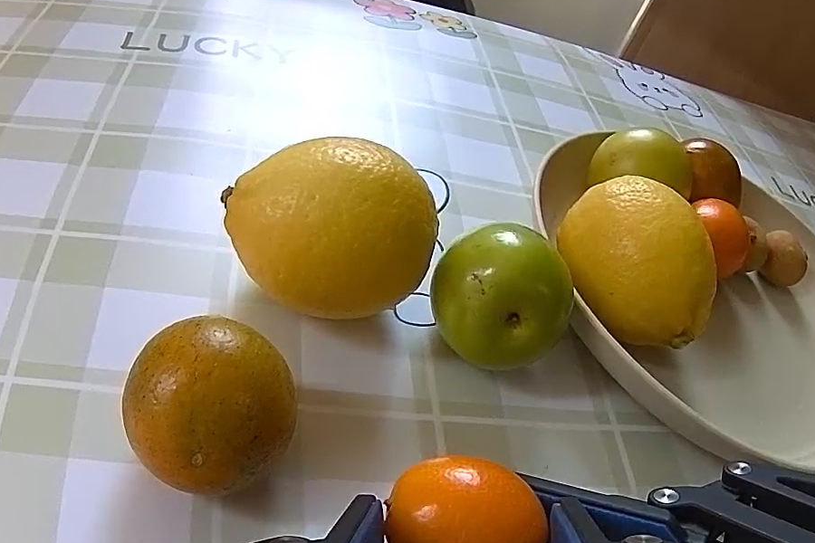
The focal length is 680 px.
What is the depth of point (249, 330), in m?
0.155
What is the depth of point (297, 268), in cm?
17.9
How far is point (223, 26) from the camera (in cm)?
31.0
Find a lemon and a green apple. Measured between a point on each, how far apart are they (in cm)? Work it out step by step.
Lemon: at (332, 221), depth ≈ 17.5 cm
Green apple: at (499, 286), depth ≈ 19.4 cm
Gap in the image plane ≈ 4.8 cm
Depth gap = 19.4 − 17.5 = 1.9 cm
Straight-line distance = √(gap in the image plane² + depth gap²) = √(4.8² + 1.9²) = 5.2 cm
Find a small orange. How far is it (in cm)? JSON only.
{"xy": [725, 224], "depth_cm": 27.0}
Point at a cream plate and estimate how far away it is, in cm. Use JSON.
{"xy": [791, 376], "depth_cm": 27.4}
